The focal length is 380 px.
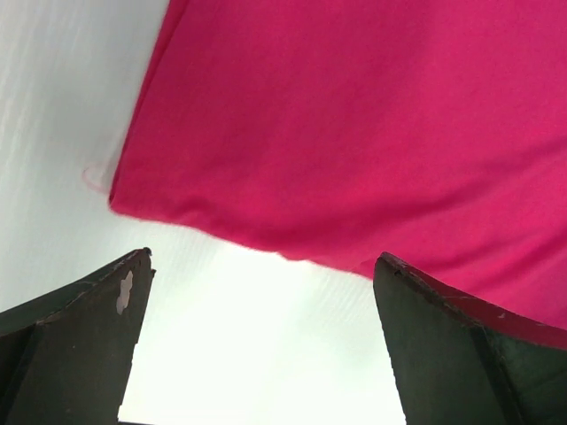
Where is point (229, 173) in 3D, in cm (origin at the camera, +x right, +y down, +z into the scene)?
(-2.9, -2.1, 20.2)

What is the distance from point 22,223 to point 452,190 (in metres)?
0.25

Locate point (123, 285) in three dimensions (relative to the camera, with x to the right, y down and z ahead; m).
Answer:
(-0.051, 0.023, 0.118)

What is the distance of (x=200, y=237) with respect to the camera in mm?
214

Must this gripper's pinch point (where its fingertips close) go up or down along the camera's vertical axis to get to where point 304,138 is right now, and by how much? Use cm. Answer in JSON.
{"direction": "up", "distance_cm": 5.9}

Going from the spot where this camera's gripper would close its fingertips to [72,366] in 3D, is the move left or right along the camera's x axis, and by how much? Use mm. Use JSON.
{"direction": "left", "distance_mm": 40}

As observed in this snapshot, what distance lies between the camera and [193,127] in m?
0.19

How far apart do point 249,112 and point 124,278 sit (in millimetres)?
107

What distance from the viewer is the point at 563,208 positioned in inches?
11.13

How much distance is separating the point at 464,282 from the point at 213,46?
0.24 meters

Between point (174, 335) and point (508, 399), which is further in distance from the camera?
point (174, 335)

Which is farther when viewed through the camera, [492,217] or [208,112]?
[492,217]

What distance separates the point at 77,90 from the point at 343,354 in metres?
0.24

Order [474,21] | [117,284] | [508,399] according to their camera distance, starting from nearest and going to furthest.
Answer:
[508,399] → [117,284] → [474,21]

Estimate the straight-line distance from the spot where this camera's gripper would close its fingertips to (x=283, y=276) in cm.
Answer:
9.5

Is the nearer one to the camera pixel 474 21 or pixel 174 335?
pixel 474 21

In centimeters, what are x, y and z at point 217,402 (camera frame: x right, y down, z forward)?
(-4.8, 13.6, 27.1)

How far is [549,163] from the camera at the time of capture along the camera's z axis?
260 mm

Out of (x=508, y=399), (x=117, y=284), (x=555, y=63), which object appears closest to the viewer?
(x=508, y=399)

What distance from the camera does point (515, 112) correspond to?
23.7 cm

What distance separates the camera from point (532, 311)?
0.32 metres

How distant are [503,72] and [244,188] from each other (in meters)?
0.16

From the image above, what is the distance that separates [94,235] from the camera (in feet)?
0.64

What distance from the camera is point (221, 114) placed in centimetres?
18.8

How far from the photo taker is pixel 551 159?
26.0 cm

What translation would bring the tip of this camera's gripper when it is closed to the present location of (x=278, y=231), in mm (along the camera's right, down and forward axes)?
(6, -8, 77)

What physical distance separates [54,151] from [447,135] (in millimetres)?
213
